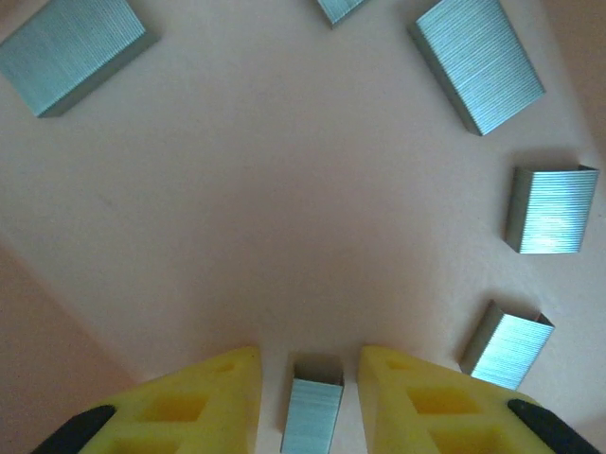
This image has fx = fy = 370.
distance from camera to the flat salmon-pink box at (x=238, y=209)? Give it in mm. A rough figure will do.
In camera coordinates, the flat salmon-pink box at (x=238, y=209) has a depth of 78 mm.
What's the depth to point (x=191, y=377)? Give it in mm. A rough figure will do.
Point (x=191, y=377) has a depth from the camera of 74 mm.
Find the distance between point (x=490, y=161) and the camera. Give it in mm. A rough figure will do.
The z-distance from the camera to point (x=490, y=161) is 73 mm.
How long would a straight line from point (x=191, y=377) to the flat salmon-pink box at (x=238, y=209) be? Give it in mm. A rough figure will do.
Measured point to point, point (x=191, y=377) and the flat salmon-pink box at (x=238, y=209) are 35 mm apart.
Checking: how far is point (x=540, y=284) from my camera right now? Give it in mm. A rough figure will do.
Looking through the camera, point (x=540, y=284) is about 82 mm away.
